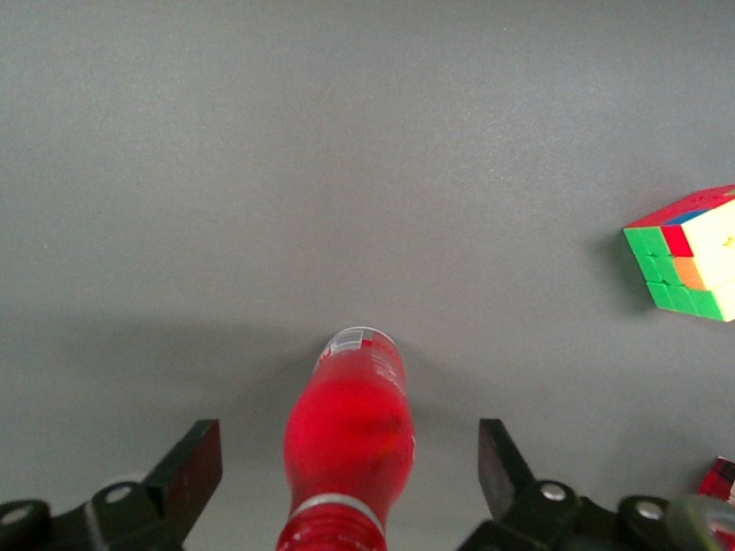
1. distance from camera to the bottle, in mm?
149
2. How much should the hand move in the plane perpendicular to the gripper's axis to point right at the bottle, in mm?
1 to the right, 2 down
